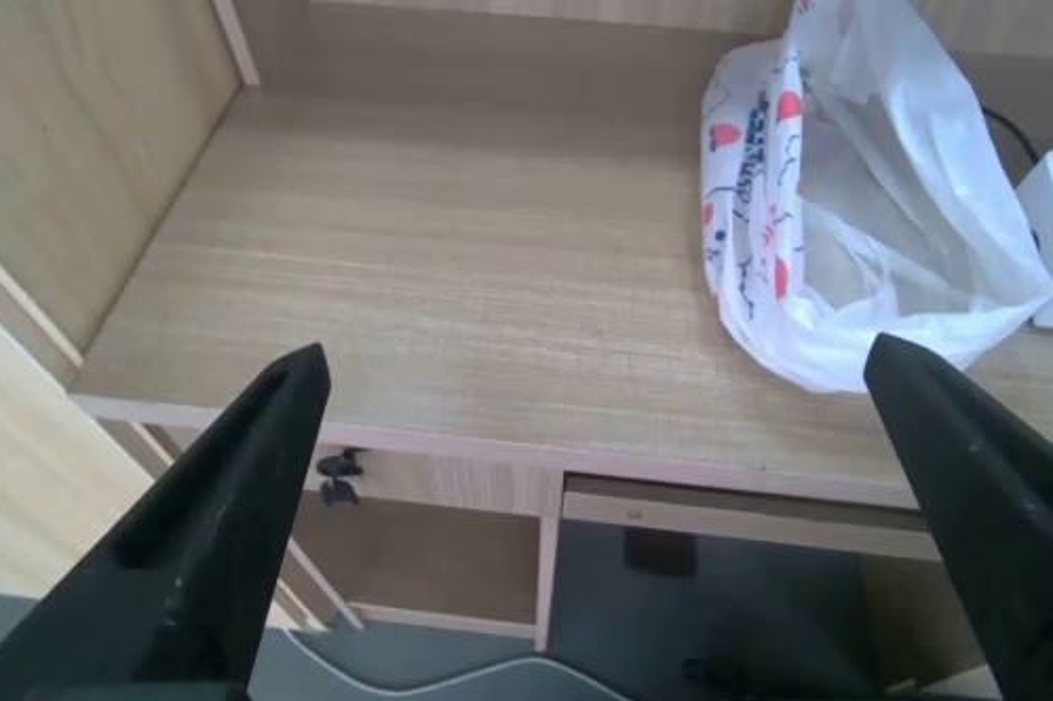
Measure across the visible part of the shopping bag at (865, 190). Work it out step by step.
Physical span ~ 20.0 cm
Opposite edges: (703, 259), (991, 137)
Apparent span = sqrt((991 - 703)**2 + (259 - 137)**2) = 313 px
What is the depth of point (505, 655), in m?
1.039
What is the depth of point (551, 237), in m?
0.524
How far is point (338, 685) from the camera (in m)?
1.013
